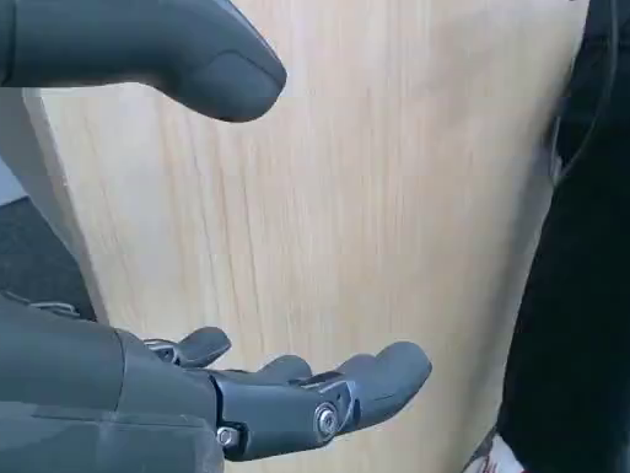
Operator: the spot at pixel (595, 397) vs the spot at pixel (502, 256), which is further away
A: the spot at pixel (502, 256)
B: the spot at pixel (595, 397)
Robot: A: the spot at pixel (502, 256)
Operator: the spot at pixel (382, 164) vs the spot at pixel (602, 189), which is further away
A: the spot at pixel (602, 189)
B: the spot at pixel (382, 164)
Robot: A: the spot at pixel (602, 189)
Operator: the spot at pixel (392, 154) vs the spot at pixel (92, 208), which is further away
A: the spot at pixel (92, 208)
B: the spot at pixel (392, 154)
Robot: B: the spot at pixel (392, 154)
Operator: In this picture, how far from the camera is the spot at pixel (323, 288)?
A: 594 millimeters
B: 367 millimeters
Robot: B: 367 millimeters
